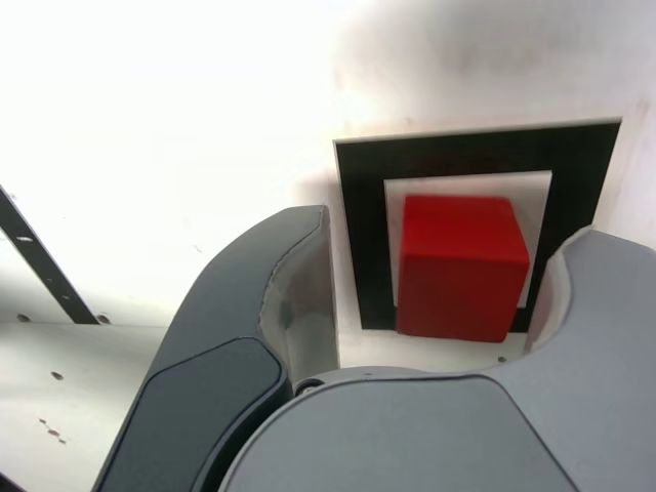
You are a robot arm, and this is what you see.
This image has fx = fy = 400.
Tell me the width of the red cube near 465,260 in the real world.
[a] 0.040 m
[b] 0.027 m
a

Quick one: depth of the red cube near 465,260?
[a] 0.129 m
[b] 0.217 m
a

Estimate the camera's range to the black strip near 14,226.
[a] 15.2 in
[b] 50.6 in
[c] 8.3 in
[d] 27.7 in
c

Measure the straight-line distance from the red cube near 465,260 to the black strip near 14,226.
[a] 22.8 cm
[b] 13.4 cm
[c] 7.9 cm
a

